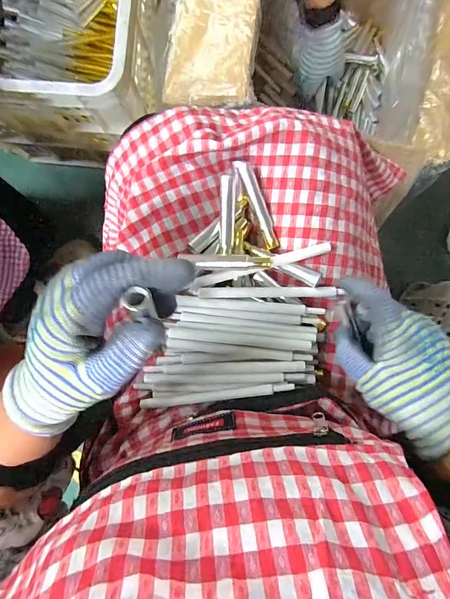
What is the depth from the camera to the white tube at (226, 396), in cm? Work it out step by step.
Opposite edges: (139, 405), (295, 387)
Real span across the view ≈ 15.3 cm
Span in pixels = √((295 - 139)² + (405 - 387)²) = 157 px
Focal length ≈ 330 px
Distance = focal length × real span / span in pixels = 330 × 15.3 / 157 = 32.2 cm
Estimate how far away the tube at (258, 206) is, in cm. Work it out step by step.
Opposite edges: (240, 161), (274, 250)
Real span across the view ≈ 9.4 cm
Span in pixels = √((274 - 240)² + (250 - 161)²) = 95 px
Distance = focal length × real span / span in pixels = 330 × 9.4 / 95 = 32.7 cm
